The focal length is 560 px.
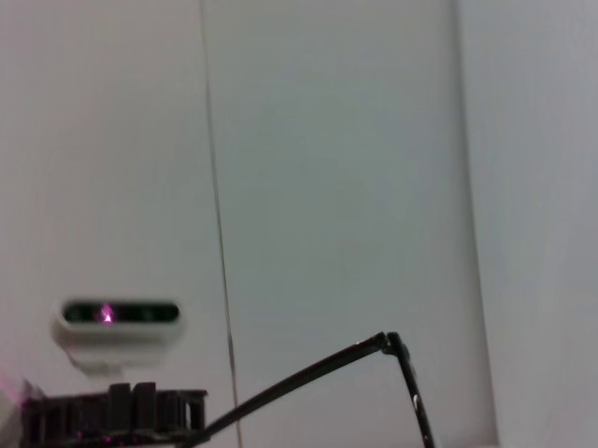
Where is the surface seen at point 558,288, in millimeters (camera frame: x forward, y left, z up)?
(761, -337, -85)

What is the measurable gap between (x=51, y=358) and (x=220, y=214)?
12.21 inches

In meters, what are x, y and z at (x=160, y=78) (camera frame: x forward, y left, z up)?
(0.831, 0.212, 0.215)

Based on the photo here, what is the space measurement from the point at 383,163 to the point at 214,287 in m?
0.330

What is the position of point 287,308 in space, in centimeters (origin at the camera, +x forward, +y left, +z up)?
(87.8, 2.8, -12.9)

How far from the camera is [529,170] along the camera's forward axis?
0.774 metres

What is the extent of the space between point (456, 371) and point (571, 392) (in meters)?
0.201

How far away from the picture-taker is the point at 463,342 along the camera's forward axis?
3.079ft

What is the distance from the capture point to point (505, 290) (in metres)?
0.857

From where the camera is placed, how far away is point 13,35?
785 millimetres

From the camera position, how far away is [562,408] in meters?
0.790

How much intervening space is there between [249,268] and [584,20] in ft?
1.799

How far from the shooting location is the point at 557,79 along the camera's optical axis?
70.9cm

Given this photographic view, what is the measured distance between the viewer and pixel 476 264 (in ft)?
3.004

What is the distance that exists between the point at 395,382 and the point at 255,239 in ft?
1.062

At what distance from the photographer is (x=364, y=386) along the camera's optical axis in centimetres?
90.3

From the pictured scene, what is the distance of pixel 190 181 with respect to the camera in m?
0.843

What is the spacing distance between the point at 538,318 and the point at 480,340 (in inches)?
5.83
